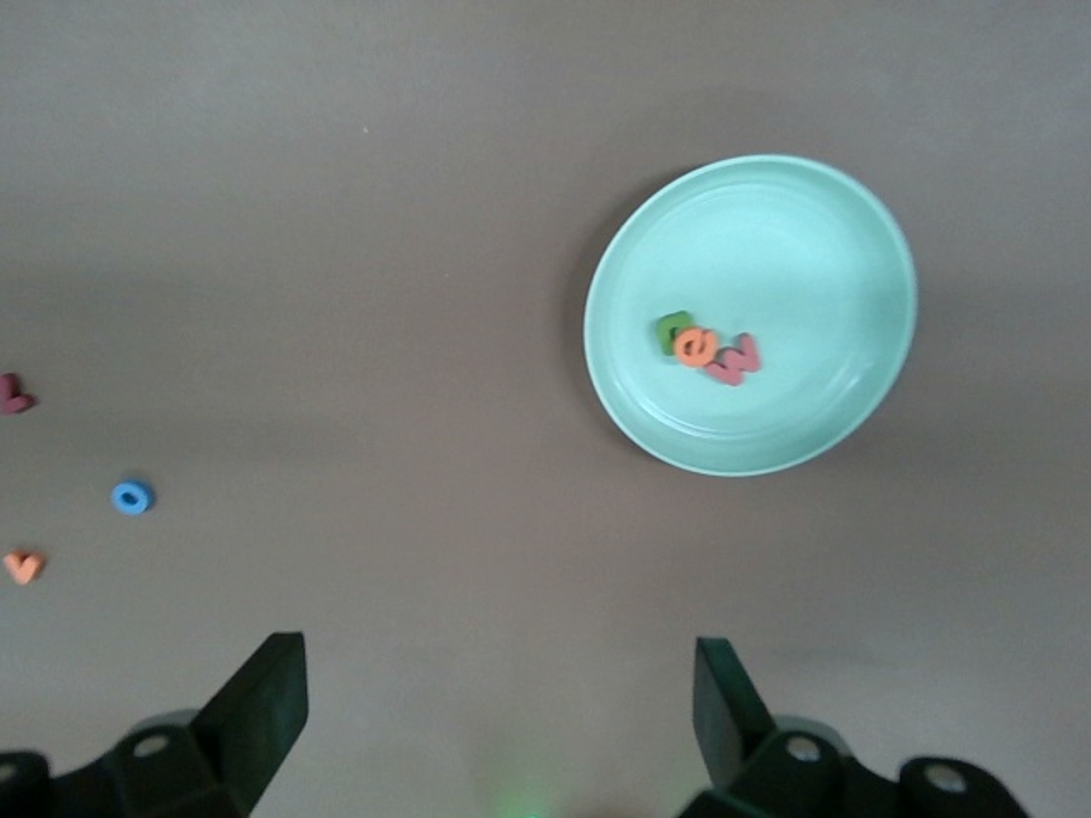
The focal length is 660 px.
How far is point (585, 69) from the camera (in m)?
0.369
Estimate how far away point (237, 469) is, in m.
0.467
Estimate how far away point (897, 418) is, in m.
0.443
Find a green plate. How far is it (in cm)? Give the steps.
Position in the image: (802, 239)
Edge pixels: (628, 437), (872, 194)
Size in the image = √((872 - 628)² + (437 - 194)²) = 344 px
True size ≈ 20.0 cm
Distance = focal length · true size / size in the image = 660 · 20.0 / 344 = 38.4 cm
